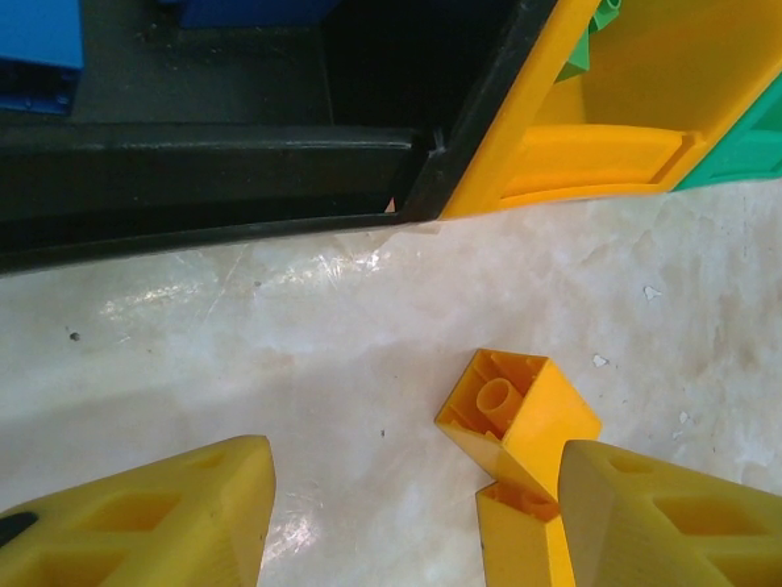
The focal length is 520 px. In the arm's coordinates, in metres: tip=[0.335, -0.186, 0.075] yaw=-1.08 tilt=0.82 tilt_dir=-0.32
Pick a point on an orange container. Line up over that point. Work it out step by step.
Orange container: pixel (658, 74)
Spot straight below the gripper: (279, 413)
Offset right in the picture ≈ 0.128 m
Offset up in the picture ≈ 0.117 m
Picture right, in the arm's axes = (cos(yaw), sin(yaw)) = (cos(-1.08), sin(-1.08)) = (0.471, -0.882)
Picture up, in the arm's axes = (-sin(yaw), cos(yaw)) = (0.882, 0.471)
Move = offset right × picture right + offset up × picture up = 0.128 × (0.471, -0.882) + 0.117 × (0.882, 0.471) = (0.163, -0.058) m
Target = tip + move = (0.335, -0.186) + (0.163, -0.058) = (0.498, -0.244) m
Length of the move = √(0.163² + (-0.058)²) = 0.173 m
Lined up before moving (within 0.02 m)? 0.173 ≥ 0.02, so no
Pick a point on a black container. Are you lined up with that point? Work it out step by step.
Black container: pixel (209, 179)
Spot straight below the gripper: (279, 413)
Offset right in the picture ≈ -0.032 m
Offset up in the picture ≈ 0.051 m
Picture right, in the arm's axes = (cos(yaw), sin(yaw)) = (cos(-1.08), sin(-1.08)) = (0.471, -0.882)
Picture up, in the arm's axes = (-sin(yaw), cos(yaw)) = (0.882, 0.471)
Move = offset right × picture right + offset up × picture up = -0.032 × (0.471, -0.882) + 0.051 × (0.882, 0.471) = (0.030, 0.052) m
Target = tip + move = (0.335, -0.186) + (0.030, 0.052) = (0.365, -0.134) m
Length of the move = √(0.030² + 0.052²) = 0.060 m
Lined up (within 0.02 m)? 0.060 ≥ 0.02, so no
